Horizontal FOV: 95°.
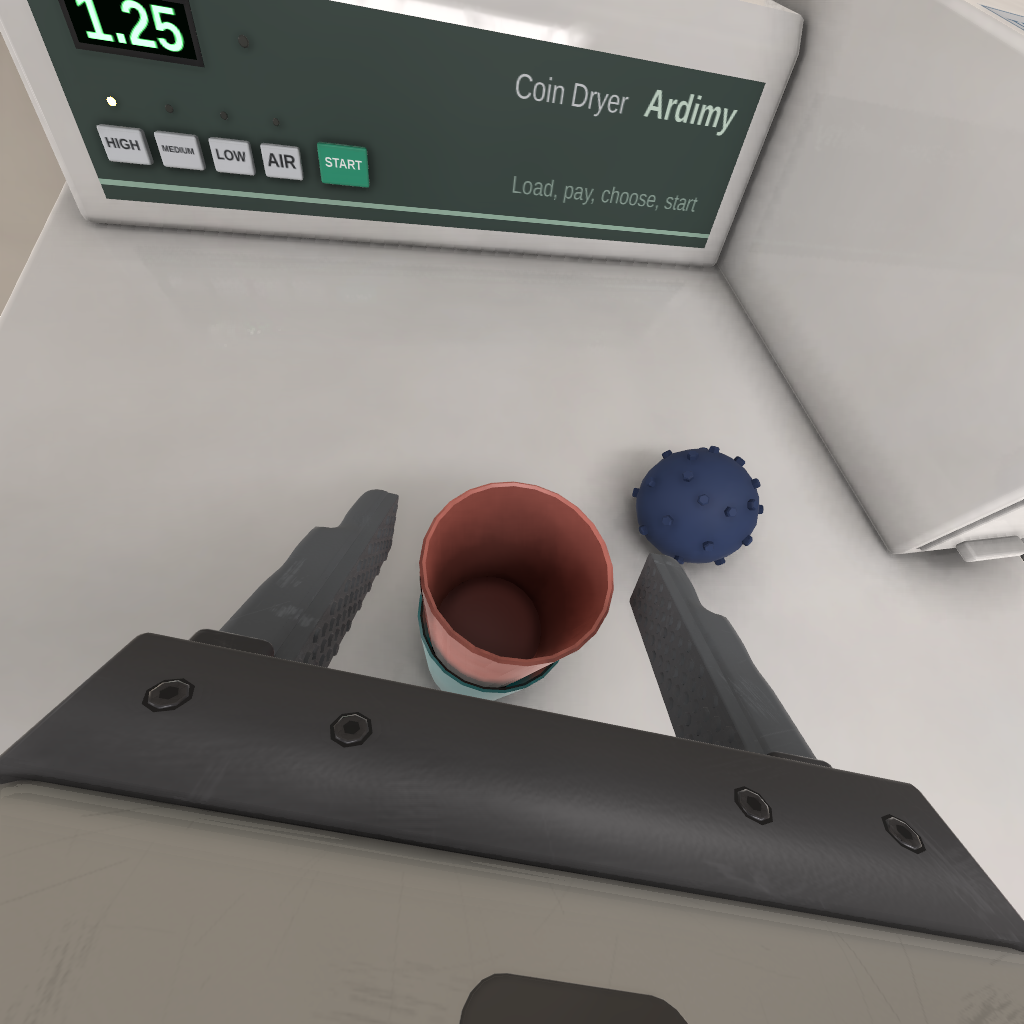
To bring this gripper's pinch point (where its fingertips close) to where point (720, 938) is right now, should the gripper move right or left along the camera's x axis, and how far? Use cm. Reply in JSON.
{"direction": "right", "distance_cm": 1.7}

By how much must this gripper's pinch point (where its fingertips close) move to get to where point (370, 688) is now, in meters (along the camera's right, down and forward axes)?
(-0.021, 0.011, -0.092)

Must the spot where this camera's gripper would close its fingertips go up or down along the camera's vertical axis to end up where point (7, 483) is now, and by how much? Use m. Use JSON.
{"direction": "up", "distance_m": 0.027}

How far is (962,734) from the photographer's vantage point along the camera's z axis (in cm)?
26.9

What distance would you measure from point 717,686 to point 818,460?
333 mm

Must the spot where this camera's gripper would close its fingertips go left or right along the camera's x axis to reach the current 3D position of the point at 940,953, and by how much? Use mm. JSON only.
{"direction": "right", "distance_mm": 41}

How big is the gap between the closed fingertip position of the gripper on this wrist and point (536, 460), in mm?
165

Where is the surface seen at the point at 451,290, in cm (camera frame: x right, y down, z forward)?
(-4.9, -17.9, 37.9)

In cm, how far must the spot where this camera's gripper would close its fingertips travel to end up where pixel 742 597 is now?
19.7

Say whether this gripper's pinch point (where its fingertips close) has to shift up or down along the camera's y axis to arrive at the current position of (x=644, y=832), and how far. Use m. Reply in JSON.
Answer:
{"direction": "down", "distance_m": 0.023}

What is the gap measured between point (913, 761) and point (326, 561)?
32.6cm

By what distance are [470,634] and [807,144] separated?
45.0 centimetres

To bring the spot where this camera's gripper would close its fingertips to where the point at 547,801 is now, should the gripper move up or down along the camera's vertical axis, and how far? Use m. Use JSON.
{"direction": "down", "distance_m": 0.020}

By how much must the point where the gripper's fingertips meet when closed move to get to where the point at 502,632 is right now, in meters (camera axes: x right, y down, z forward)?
(-0.006, 0.039, 0.047)

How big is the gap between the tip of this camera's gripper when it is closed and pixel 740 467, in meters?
0.17

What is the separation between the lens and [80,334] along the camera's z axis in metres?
0.29

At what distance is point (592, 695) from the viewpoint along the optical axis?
0.24m

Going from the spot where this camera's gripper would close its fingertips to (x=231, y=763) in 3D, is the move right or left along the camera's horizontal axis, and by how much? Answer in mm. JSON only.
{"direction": "left", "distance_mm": 31}

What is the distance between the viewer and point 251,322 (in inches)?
12.73

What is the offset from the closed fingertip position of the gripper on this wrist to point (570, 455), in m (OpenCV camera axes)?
(0.037, -0.051, 0.165)
